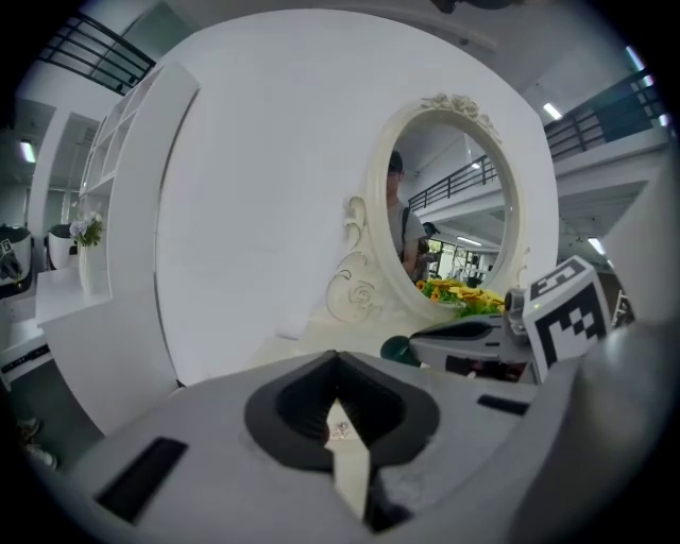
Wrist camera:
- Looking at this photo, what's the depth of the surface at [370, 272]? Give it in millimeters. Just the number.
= 373
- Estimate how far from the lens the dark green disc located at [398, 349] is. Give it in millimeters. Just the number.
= 183
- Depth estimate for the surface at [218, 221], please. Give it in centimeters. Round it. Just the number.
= 46
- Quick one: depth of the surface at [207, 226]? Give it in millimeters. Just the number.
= 468
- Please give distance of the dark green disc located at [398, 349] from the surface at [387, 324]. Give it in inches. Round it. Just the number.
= 9
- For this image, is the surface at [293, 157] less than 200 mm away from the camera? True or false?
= False
